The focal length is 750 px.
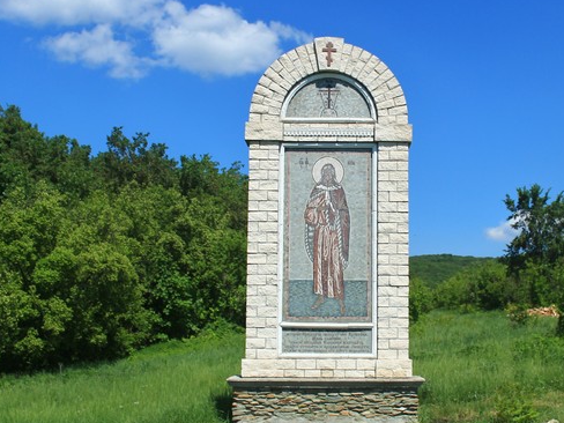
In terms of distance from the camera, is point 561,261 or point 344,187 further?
point 561,261

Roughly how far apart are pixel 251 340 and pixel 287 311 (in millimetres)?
732

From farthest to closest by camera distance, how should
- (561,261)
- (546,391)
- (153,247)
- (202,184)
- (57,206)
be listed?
(202,184), (561,261), (153,247), (57,206), (546,391)

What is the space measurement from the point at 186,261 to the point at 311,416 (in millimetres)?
27779

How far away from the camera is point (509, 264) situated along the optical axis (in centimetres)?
4992

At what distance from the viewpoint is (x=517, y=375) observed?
1541 cm

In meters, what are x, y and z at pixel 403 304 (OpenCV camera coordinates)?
(1.97, 1.50, 12.02)

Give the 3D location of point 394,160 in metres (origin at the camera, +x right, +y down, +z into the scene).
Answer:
(1.85, -0.85, 12.28)

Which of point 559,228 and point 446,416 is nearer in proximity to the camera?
point 446,416

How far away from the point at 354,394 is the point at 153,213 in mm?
29682

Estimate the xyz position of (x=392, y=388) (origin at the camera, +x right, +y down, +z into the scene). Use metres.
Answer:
(1.74, 2.81, 11.79)

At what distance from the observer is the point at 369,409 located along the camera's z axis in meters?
11.8

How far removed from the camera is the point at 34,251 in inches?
1091

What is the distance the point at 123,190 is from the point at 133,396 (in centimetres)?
2991

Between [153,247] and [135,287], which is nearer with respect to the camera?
[135,287]

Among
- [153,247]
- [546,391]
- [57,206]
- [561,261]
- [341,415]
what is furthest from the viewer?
[561,261]

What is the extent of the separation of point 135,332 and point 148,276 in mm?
2834

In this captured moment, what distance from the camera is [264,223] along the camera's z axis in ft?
40.7

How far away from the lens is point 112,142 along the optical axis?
59.5m

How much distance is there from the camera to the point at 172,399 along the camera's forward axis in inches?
601

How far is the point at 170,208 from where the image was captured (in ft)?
136

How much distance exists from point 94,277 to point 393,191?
18573 millimetres

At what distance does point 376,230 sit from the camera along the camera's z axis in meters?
12.3
